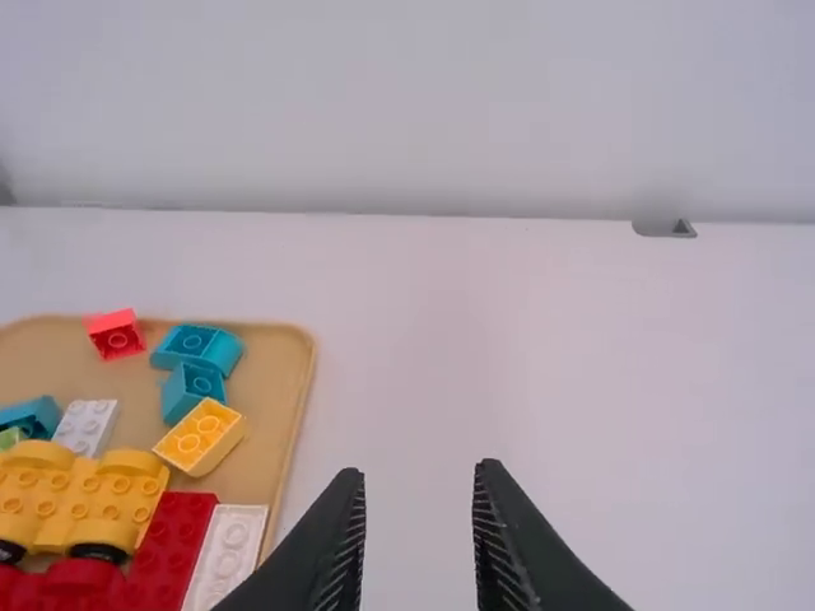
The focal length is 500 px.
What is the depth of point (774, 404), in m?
0.369
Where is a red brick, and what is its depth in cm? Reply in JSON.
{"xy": [175, 547], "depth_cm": 26.8}
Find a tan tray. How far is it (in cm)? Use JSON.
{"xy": [302, 368], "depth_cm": 38.7}
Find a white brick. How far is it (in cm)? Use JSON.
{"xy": [228, 560], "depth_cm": 27.0}
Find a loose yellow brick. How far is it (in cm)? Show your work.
Pixel: (201, 437)
Opposite edges: (183, 419), (223, 458)
Size in pixels = √((223 - 183)² + (458 - 419)²) = 56 px
Physical size ≈ 3.7 cm
Distance from the camera = focal length · physical size / size in pixels = 500 · 3.7 / 56 = 33.0 cm
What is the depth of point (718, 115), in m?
0.498
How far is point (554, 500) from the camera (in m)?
0.313
